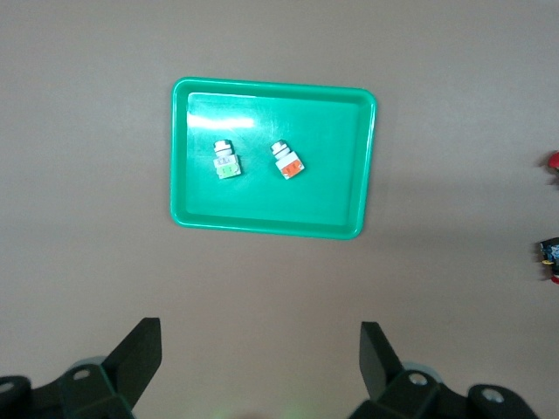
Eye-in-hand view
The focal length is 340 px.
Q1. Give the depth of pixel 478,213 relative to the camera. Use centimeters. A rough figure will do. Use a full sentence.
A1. The camera is separated from pixel 478,213 by 60 cm.

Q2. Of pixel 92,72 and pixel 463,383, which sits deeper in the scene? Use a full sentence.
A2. Of pixel 92,72 and pixel 463,383, the one farther from the camera is pixel 463,383.

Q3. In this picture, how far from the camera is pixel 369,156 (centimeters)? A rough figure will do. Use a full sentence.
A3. The depth of pixel 369,156 is 57 cm.

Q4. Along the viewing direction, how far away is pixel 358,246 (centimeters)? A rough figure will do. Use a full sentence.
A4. Relative to the camera, pixel 358,246 sits at a depth of 62 cm.

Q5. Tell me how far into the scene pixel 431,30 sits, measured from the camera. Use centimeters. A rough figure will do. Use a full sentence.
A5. Pixel 431,30 sits 55 cm from the camera.

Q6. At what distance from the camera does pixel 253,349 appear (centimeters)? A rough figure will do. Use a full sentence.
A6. The range from the camera to pixel 253,349 is 67 cm.

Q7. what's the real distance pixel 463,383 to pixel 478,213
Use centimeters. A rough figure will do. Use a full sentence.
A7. As the crow flies, pixel 463,383 to pixel 478,213 is 35 cm.

